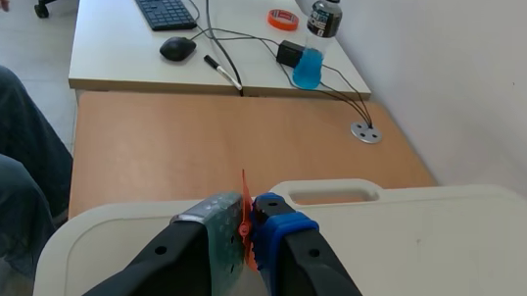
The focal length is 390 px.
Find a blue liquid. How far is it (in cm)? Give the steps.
Pixel: (307, 73)
Opposite edges: (305, 88), (310, 48)
Size in pixels = sqrt((310 - 305)**2 + (88 - 48)**2) = 40 px
Physical size ~ 9.0 cm
Distance from the camera = focal length * physical size / size in pixels = 390 * 9.0 / 40 = 87.8 cm
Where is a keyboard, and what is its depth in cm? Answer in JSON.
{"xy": [166, 14], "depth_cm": 96.4}
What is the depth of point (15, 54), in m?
1.78
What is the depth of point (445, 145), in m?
0.80
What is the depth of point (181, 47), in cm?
86.6
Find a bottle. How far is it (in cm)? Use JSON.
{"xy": [326, 14], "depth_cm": 78.7}
